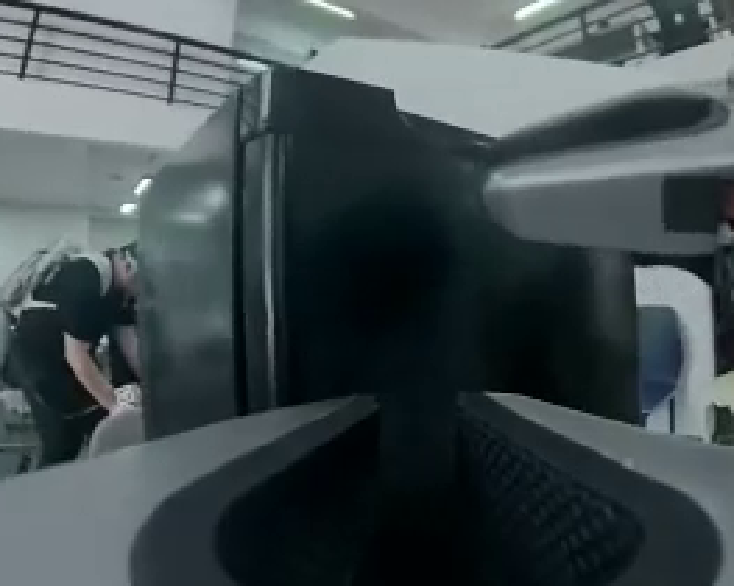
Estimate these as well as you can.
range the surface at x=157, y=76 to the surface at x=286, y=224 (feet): 16.3
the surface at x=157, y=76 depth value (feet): 13.1
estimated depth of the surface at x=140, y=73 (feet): 12.8
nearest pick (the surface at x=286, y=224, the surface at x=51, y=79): surface at x=286, y=224
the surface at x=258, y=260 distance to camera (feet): 0.6
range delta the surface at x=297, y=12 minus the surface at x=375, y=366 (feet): 15.3
